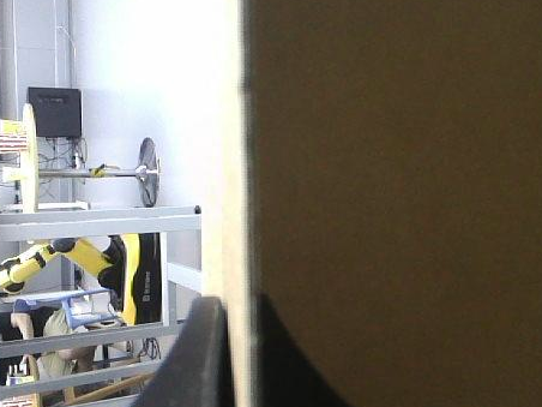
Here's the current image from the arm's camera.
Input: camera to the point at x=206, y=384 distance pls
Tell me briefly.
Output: About 0.08 m.
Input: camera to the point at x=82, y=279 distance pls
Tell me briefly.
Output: About 4.69 m.
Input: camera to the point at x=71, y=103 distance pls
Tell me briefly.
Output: About 5.21 m.
